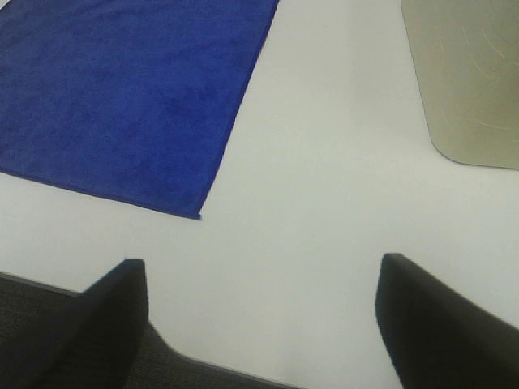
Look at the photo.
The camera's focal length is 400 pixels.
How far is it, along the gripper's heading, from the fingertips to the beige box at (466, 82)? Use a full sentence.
Along where the gripper points, the separation between its tips and the beige box at (466, 82) is 25.7 cm.
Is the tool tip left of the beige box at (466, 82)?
Yes
